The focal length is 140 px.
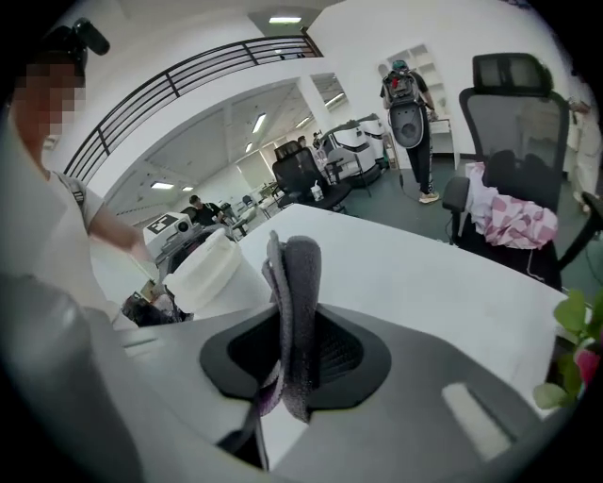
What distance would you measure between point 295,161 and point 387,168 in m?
1.95

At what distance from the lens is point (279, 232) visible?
564 millimetres

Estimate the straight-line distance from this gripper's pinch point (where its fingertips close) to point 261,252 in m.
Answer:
0.42

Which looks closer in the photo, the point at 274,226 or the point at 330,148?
the point at 274,226

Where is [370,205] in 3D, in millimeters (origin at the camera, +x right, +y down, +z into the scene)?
(925, -400, 1731)

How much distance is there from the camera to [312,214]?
1.792 feet

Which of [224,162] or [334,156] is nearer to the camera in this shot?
[334,156]

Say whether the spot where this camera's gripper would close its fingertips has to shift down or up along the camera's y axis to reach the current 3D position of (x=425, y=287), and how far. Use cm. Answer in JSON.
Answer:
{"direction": "down", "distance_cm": 2.4}

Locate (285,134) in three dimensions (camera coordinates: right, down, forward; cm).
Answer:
(-56.3, -379.8, 467.4)

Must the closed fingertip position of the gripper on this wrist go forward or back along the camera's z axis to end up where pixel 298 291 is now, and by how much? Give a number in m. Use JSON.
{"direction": "back", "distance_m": 0.026}

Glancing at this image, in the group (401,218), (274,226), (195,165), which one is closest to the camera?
(274,226)

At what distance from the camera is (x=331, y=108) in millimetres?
4353

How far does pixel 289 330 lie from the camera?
73 mm

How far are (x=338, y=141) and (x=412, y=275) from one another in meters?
2.42

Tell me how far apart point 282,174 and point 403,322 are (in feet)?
5.60

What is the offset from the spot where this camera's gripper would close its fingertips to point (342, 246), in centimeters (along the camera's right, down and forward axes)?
(10.8, -2.7, 22.4)

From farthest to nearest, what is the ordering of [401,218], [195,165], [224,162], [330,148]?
[224,162], [195,165], [330,148], [401,218]

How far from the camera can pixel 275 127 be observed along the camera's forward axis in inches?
174.82

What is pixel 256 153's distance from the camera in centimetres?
463.5

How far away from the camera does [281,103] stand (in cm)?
315.7

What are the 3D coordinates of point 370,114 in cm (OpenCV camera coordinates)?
(136.6, -233.9, 208.6)

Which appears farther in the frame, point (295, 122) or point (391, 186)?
point (295, 122)

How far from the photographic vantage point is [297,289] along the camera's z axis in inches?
3.17

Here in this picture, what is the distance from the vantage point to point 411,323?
0.14 meters

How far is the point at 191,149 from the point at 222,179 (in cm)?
171.9

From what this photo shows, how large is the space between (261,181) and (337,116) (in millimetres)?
3881

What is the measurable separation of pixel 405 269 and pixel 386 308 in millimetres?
76
